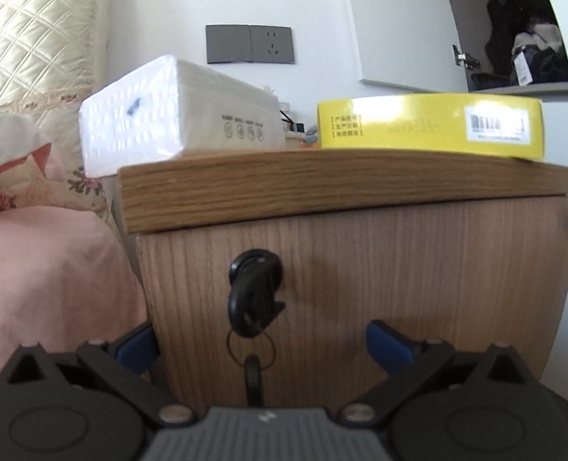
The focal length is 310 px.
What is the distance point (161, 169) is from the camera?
0.336 feet

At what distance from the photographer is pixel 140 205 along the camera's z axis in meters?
0.103

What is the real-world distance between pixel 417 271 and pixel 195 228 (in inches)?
4.31

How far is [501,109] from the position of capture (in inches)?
5.88

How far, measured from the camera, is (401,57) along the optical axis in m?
0.595

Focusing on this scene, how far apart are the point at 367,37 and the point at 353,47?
0.043 meters

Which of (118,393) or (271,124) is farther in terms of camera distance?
(271,124)

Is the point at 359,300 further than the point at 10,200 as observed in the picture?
No

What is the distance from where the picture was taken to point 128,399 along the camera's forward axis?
0.059 meters

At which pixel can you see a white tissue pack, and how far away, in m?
(179, 112), 0.136 m

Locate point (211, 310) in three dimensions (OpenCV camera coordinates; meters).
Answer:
(-0.030, 0.033, 0.122)

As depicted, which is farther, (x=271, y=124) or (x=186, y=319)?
(x=271, y=124)

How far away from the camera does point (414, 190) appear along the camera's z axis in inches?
5.28

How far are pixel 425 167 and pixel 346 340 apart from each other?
0.091 metres

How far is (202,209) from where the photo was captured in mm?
110

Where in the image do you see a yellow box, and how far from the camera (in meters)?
(432, 123), 0.176 meters

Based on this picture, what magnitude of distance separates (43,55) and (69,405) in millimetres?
484

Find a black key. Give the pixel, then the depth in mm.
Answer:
(253, 302), 103 mm

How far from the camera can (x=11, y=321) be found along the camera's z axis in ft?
0.346

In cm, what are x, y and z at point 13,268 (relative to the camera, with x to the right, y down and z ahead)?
(-16.0, 2.0, 13.1)
